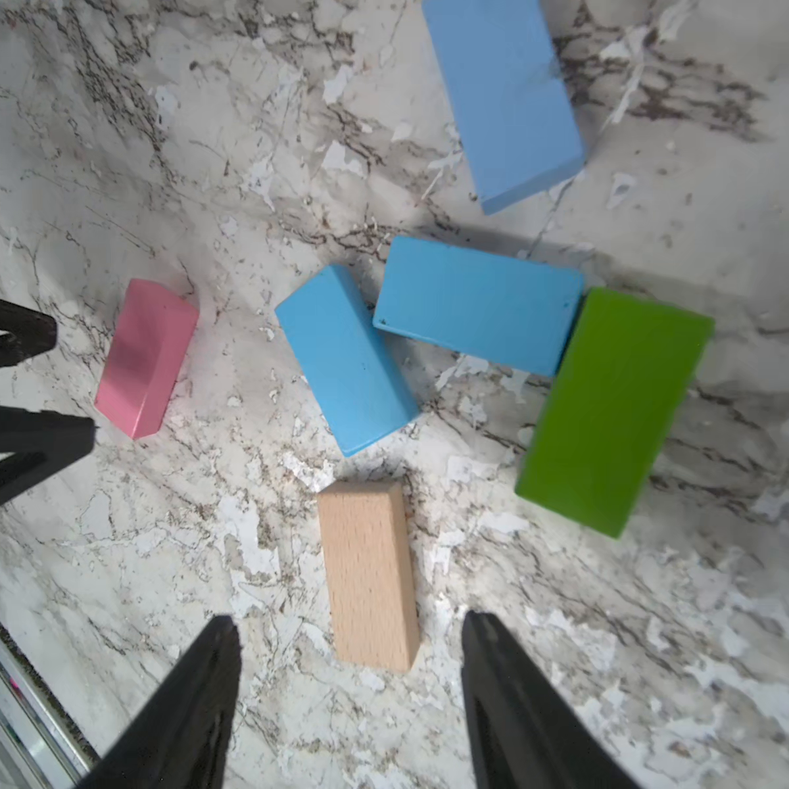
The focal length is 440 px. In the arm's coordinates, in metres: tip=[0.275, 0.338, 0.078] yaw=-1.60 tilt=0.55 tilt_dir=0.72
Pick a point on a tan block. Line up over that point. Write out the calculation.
Tan block: pixel (361, 507)
Going straight down, the gripper lands at: (421, 525)
Gap right in the image ≈ -0.019 m
Gap up in the image ≈ 0.008 m
Image right, in the arm's axes = (cos(yaw), sin(yaw)) = (cos(-1.60), sin(-1.60)) = (-0.029, -1.000)
Image up, in the arm's axes = (-sin(yaw), cos(yaw)) = (1.000, -0.029)
Move = gap right * image right + gap up * image up = -0.019 * (-0.029, -1.000) + 0.008 * (1.000, -0.029) = (0.009, 0.019) m
Goal = tip + move = (0.275, 0.338) + (0.009, 0.019) = (0.284, 0.357) m
Distance to move = sqrt(0.009^2 + 0.019^2) = 0.021 m
Lined up before moving (within 0.02 m)? 0.021 >= 0.02, so no
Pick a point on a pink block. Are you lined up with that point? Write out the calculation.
Pink block: pixel (160, 319)
Going straight down, the gripper lands at: (421, 525)
Gap right in the image ≈ -0.106 m
Gap up in the image ≈ 0.072 m
Image right, in the arm's axes = (cos(yaw), sin(yaw)) = (cos(-1.60), sin(-1.60)) = (-0.029, -1.000)
Image up, in the arm's axes = (-sin(yaw), cos(yaw)) = (1.000, -0.029)
Move = gap right * image right + gap up * image up = -0.106 * (-0.029, -1.000) + 0.072 * (1.000, -0.029) = (0.075, 0.104) m
Goal = tip + move = (0.275, 0.338) + (0.075, 0.104) = (0.350, 0.442) m
Distance to move = sqrt(0.075^2 + 0.104^2) = 0.128 m
Lined up (within 0.02 m)? 0.128 >= 0.02, so no
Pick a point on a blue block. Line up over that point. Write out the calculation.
Blue block: pixel (488, 305)
Going straight down, the gripper lands at: (421, 525)
Gap right in the image ≈ 0.023 m
Gap up in the image ≈ 0.073 m
Image right, in the arm's axes = (cos(yaw), sin(yaw)) = (cos(-1.60), sin(-1.60)) = (-0.029, -1.000)
Image up, in the arm's axes = (-sin(yaw), cos(yaw)) = (1.000, -0.029)
Move = gap right * image right + gap up * image up = 0.023 * (-0.029, -1.000) + 0.073 * (1.000, -0.029) = (0.072, -0.025) m
Goal = tip + move = (0.275, 0.338) + (0.072, -0.025) = (0.347, 0.313) m
Distance to move = sqrt(0.072^2 + (-0.025)^2) = 0.076 m
Lined up before moving (within 0.02 m)? 0.076 >= 0.02, so no
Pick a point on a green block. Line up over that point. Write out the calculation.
Green block: pixel (637, 343)
Going straight down, the gripper lands at: (421, 525)
Gap right in the image ≈ 0.060 m
Gap up in the image ≈ 0.062 m
Image right, in the arm's axes = (cos(yaw), sin(yaw)) = (cos(-1.60), sin(-1.60)) = (-0.029, -1.000)
Image up, in the arm's axes = (-sin(yaw), cos(yaw)) = (1.000, -0.029)
Move = gap right * image right + gap up * image up = 0.060 * (-0.029, -1.000) + 0.062 * (1.000, -0.029) = (0.060, -0.062) m
Goal = tip + move = (0.275, 0.338) + (0.060, -0.062) = (0.335, 0.276) m
Distance to move = sqrt(0.060^2 + (-0.062)^2) = 0.086 m
Lined up before moving (within 0.02 m)? 0.086 >= 0.02, so no
